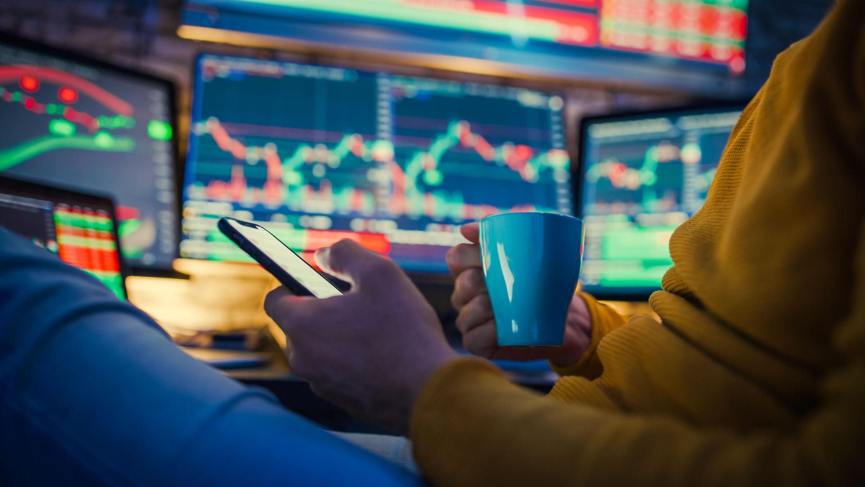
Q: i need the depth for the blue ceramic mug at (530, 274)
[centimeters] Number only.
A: 42.8
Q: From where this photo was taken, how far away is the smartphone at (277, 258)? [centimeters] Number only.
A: 41.9
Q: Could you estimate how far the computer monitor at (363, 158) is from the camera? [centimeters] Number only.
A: 91.5
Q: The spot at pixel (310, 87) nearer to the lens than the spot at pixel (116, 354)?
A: No
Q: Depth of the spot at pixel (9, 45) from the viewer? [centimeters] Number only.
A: 73.5
